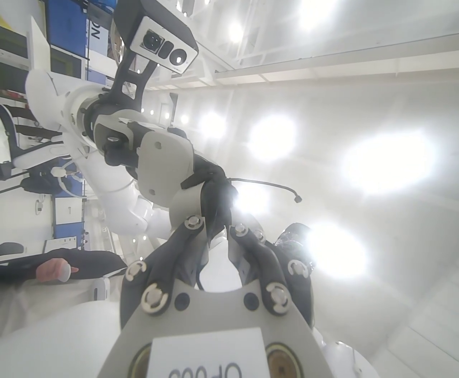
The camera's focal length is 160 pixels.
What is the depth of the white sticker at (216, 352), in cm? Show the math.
Real span: about 3.4 cm
Endpoints: (151, 352), (265, 352)
Span in pixels = 265 - 151 = 114 px
Depth = focal length * real span / span in pixels = 160 * 3.4 / 114 = 4.8 cm
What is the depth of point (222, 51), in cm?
516.0
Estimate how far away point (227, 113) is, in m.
5.364
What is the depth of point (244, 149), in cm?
507.7
